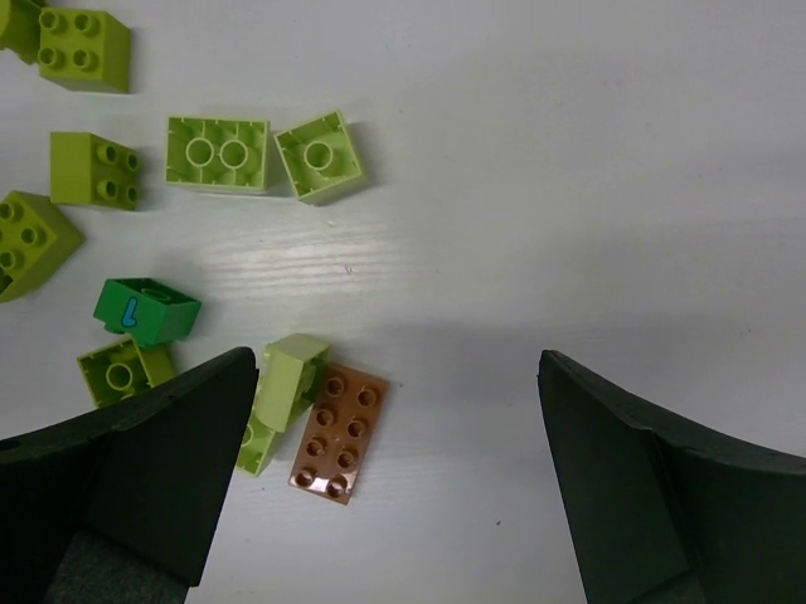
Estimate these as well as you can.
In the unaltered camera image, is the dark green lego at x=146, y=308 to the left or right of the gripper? left
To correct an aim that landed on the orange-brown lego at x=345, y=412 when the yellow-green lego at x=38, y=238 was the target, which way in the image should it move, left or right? left
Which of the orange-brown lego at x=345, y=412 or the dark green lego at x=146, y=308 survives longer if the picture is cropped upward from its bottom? the dark green lego
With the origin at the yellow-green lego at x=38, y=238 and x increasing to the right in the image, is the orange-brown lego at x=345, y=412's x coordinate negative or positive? positive
